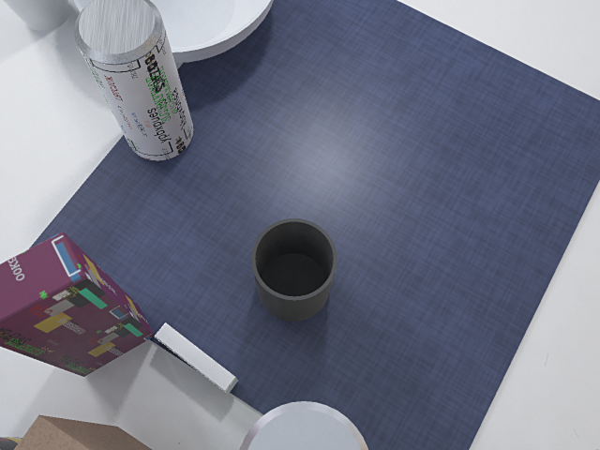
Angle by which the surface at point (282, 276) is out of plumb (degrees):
90
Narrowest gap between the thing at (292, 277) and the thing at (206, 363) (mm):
50
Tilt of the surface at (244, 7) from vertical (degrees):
58
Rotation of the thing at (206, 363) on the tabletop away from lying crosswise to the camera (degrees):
36
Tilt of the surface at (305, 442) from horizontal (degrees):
0
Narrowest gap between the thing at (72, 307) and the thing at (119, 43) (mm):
114
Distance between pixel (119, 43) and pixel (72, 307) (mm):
157
